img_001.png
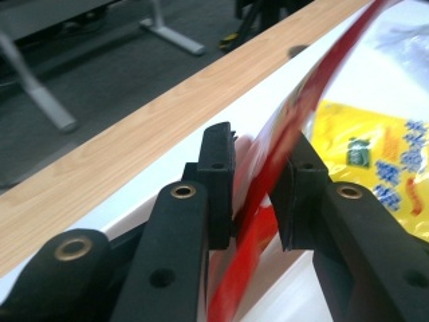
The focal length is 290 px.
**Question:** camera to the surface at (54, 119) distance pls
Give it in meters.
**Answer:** 1.28

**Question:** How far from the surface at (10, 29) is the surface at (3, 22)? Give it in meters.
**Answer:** 0.03

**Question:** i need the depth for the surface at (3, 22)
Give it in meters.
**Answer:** 1.22

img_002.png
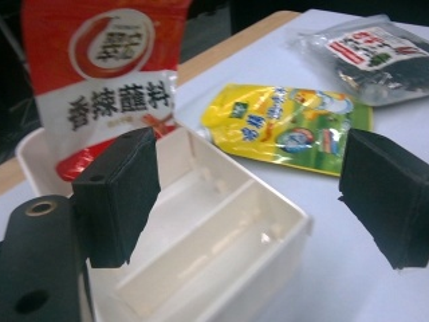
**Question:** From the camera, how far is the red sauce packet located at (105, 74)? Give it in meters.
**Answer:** 0.26

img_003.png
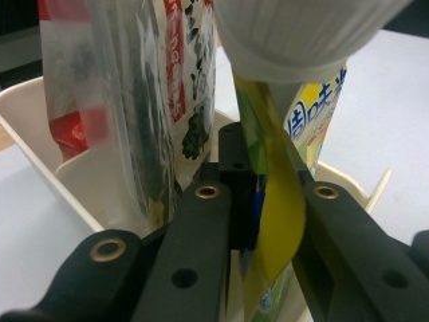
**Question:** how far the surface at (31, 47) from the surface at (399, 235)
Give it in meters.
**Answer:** 1.74

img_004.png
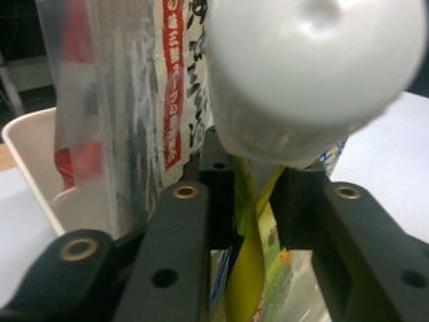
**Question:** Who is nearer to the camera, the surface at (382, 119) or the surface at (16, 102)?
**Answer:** surface at (382, 119)

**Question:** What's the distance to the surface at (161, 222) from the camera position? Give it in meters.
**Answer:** 0.07

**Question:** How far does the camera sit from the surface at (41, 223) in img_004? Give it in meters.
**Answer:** 0.27

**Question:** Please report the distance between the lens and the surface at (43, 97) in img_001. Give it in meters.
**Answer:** 1.38

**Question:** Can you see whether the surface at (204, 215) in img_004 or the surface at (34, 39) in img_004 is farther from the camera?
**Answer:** surface at (34, 39) in img_004

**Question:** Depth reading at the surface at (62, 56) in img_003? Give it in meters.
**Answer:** 0.18

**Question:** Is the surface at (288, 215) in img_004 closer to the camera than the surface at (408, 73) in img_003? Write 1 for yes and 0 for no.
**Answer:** 1

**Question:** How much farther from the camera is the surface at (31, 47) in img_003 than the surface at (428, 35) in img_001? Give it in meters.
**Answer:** 1.12

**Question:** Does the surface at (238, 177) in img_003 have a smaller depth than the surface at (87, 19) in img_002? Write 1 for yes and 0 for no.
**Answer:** 1

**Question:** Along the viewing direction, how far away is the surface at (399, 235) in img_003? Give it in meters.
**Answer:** 0.22

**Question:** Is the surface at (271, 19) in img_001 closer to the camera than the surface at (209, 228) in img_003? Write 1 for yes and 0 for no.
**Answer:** 0

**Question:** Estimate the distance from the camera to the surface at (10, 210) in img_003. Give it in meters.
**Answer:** 0.26

